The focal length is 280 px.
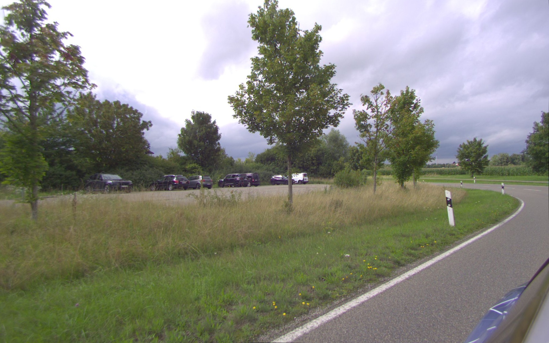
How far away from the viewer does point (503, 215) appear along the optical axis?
983 cm

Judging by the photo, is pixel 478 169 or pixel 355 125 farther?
pixel 478 169

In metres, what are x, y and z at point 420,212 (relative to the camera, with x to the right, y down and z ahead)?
(6.07, 1.75, 11.54)

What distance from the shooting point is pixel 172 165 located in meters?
37.3

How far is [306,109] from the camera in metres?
9.09

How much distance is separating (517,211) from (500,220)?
349 centimetres

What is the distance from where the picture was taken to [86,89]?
24.6 feet

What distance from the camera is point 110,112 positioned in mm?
29037

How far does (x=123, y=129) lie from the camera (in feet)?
97.1

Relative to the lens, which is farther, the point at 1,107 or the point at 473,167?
the point at 473,167

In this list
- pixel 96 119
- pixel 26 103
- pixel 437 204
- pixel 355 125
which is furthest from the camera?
pixel 96 119

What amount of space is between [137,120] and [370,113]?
27.1 metres

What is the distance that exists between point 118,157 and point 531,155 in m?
60.8

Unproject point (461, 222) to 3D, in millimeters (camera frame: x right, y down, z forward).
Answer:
(5531, 1510, 8213)

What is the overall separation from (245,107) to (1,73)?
21.6ft

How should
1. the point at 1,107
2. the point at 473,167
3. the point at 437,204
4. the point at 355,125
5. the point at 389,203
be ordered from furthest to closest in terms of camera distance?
the point at 473,167 → the point at 355,125 → the point at 437,204 → the point at 389,203 → the point at 1,107

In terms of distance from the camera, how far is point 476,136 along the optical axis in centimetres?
5957

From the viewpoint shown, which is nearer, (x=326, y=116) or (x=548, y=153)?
(x=326, y=116)

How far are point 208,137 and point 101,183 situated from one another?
2132cm

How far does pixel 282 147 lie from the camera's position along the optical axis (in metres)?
9.92

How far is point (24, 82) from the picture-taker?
6569 mm

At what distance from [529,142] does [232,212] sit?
53972 mm

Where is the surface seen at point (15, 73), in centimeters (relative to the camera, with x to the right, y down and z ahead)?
(-527, -189, 587)
